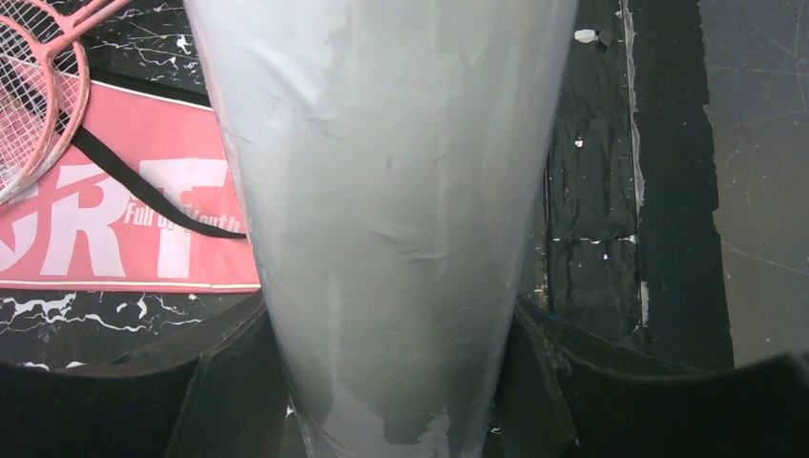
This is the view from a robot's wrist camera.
the racket @ (43, 57) is the destination; in depth from the camera, the tube @ (383, 97) goes farther
In this picture, the racket @ (43, 57) is positioned, with respect to the tube @ (383, 97), to the left.
